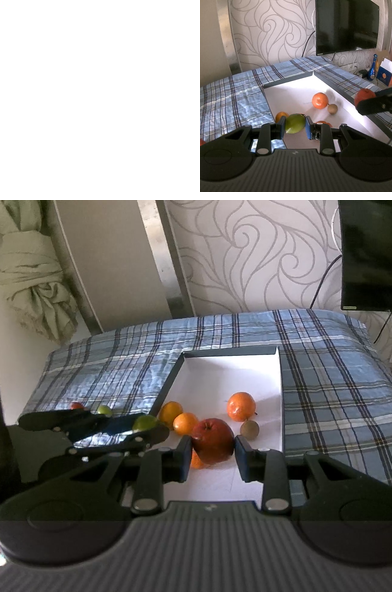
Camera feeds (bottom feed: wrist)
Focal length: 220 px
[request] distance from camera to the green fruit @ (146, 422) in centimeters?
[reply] That's 24 centimeters.
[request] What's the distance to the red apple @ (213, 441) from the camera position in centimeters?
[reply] About 14 centimeters from the camera.
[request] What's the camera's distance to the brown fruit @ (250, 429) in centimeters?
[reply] The depth is 26 centimeters.
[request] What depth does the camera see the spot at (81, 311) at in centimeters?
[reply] I'd estimate 68 centimeters.
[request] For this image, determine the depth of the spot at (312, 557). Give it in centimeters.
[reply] 3 centimeters from the camera.
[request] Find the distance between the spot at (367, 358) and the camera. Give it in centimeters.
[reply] About 32 centimeters from the camera.
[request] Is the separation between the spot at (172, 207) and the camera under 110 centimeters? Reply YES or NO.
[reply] YES
